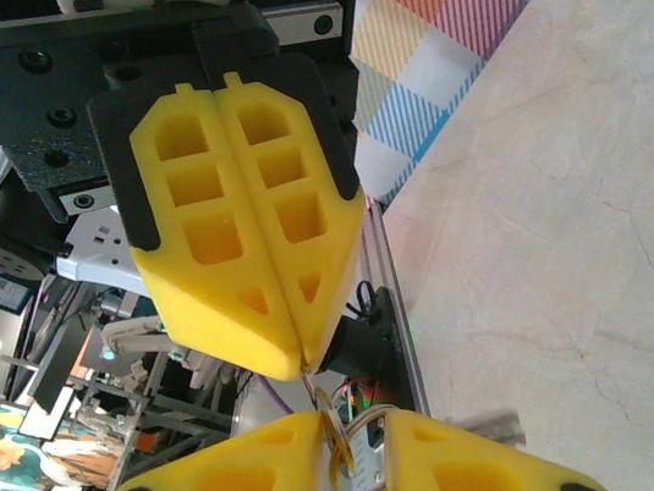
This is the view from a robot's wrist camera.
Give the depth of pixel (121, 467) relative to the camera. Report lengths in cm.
318.5
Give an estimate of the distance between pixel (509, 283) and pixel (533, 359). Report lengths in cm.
7.9
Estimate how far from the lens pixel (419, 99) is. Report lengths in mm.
700
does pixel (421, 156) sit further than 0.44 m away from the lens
yes
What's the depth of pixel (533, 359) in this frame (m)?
0.342
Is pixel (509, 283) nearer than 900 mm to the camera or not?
yes
